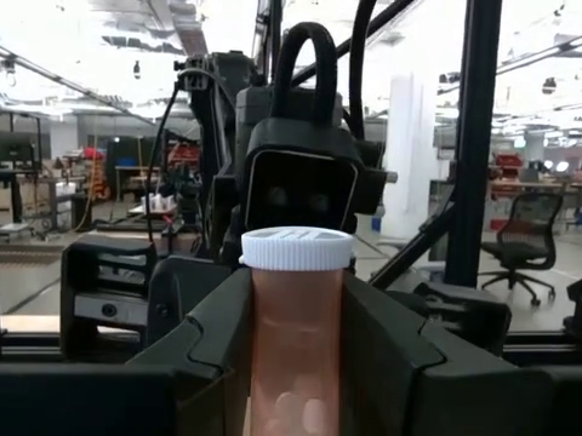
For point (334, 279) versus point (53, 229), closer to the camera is point (334, 279).
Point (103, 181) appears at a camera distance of 5.06 metres.
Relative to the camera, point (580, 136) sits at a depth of 5.16 metres.
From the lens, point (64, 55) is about 4.68 metres away.
